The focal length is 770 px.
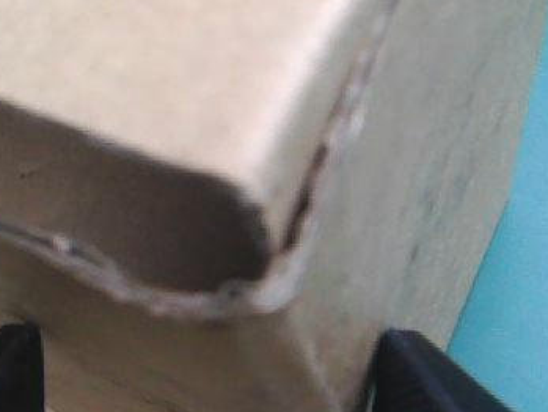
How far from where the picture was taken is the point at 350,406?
0.393 ft

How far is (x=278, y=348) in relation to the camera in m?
0.081

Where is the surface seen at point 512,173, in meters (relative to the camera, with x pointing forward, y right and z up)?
(0.252, 0.074, 0.010)

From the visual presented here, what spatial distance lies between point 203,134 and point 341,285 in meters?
0.033

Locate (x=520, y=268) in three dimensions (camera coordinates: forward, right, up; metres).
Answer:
(0.245, 0.074, -0.019)

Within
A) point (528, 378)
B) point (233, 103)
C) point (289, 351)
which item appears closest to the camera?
point (233, 103)

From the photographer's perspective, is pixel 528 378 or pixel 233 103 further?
pixel 528 378

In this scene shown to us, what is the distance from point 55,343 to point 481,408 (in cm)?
7.5

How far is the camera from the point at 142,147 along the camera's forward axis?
62 mm

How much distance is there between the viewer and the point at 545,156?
254 millimetres

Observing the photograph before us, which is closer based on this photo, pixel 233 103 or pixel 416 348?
pixel 233 103

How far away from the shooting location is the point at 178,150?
0.061 m

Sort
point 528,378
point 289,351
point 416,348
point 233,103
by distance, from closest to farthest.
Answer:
1. point 233,103
2. point 289,351
3. point 416,348
4. point 528,378

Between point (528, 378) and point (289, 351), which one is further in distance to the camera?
point (528, 378)

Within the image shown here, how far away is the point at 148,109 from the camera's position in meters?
0.063

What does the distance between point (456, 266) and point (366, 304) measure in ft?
0.297

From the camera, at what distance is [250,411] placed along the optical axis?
11.5 centimetres

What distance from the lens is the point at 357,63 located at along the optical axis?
69 millimetres

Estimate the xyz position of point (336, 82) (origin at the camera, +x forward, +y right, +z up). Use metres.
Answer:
(0.068, 0.005, 0.011)

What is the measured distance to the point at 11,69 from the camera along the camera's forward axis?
6.6cm
